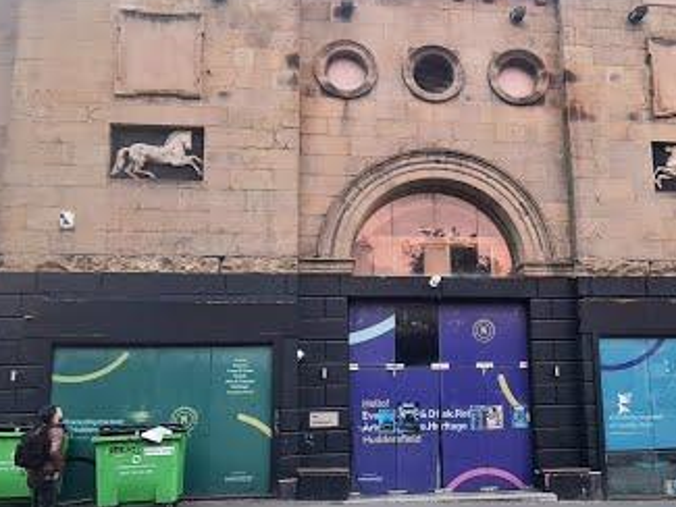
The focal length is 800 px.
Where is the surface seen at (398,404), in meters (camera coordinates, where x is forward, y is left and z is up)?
(15.39, -1.18, -2.91)

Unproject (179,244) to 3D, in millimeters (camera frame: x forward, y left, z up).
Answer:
(15551, 2948, 174)

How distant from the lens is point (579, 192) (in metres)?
16.0

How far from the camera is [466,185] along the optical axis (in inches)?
635

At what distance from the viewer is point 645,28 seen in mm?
16809

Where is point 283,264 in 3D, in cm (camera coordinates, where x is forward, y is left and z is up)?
(1547, 100, -22)

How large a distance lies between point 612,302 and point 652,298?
0.85 m

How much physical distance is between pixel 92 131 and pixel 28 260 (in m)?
2.71

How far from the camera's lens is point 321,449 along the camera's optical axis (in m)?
14.8

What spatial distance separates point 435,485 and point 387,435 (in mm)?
1304

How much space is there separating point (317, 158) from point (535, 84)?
196 inches

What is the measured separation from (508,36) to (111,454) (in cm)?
1127

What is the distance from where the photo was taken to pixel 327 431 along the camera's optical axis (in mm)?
14884

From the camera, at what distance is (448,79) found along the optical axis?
1673 centimetres

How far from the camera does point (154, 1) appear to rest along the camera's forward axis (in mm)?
16463

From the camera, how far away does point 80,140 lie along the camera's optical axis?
15.9 meters

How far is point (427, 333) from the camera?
15.7 meters

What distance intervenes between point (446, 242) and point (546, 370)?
10.7 ft
